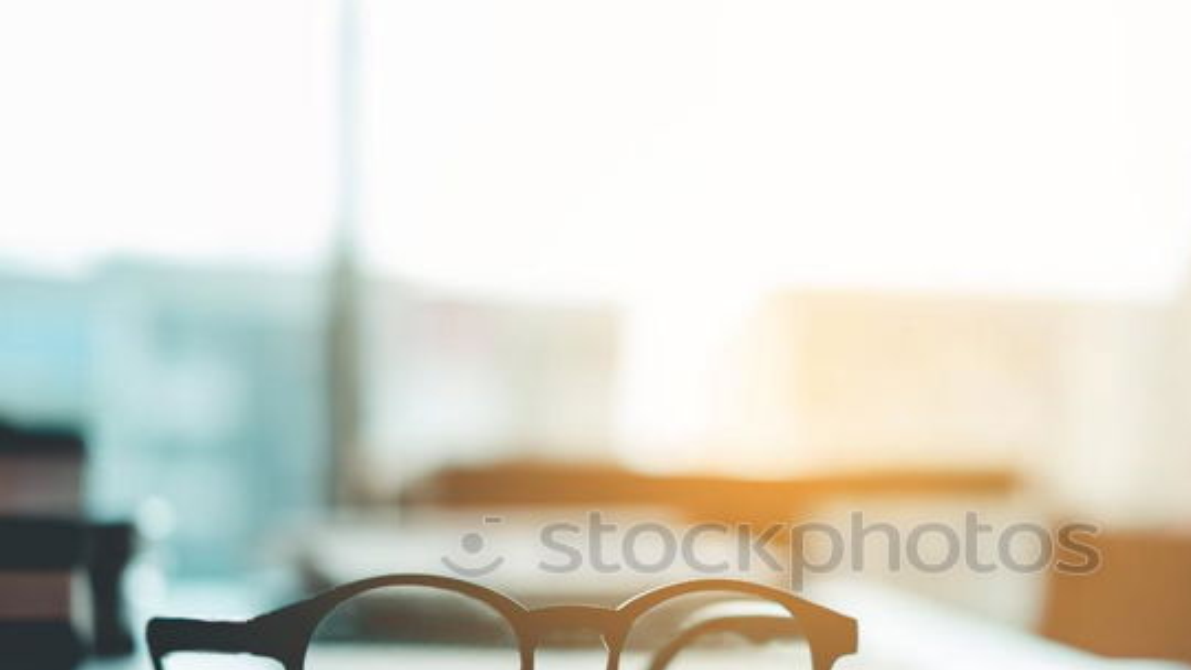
> If you measured straight from the eyeglasses at 477,653 to the eyeglass frame at 530,627 with a ruler, what would you get (centimetres)? Use a full sentence.
distance from the eyeglasses at 477,653 to the eyeglass frame at 530,627 is roughly 6.5 cm
> How far away from the viewer does the eyeglasses sit (centimetres)? Use a full sentence.
Relative to the camera, the eyeglasses sit at a depth of 47.7 cm.
> I want to know how far the eyeglass nose bridge at 572,622 is from the eyeglass temple arm at 693,633. I need it in centimetres. Use a full sentence.
The vector from the eyeglass nose bridge at 572,622 to the eyeglass temple arm at 693,633 has a length of 4.7 cm.
> What distance separates the eyeglass nose bridge from the camera (centimetres)? Use a full sentence.
The eyeglass nose bridge sits 41.6 cm from the camera.
> what's the real distance the surface at 49,660 to the surface at 38,536
I need it in centimetres. Use a full sentence.
The distance from the surface at 49,660 to the surface at 38,536 is 4.1 cm.
> What's the camera's distance to the surface at 49,660 (centimetres)? Use a full sentence.
Looking through the camera, the surface at 49,660 is about 55.5 cm away.
> Need to know how much deeper the surface at 113,649 is than the eyeglass temple arm at 693,633. I need it in centimetres. Use a full sentence.
Along the optical axis, the surface at 113,649 lies beyond the eyeglass temple arm at 693,633 by 15.0 cm.
> Camera distance of the eyeglass frame (centimetres)? Use a full sentence.
The camera is separated from the eyeglass frame by 41.6 cm.
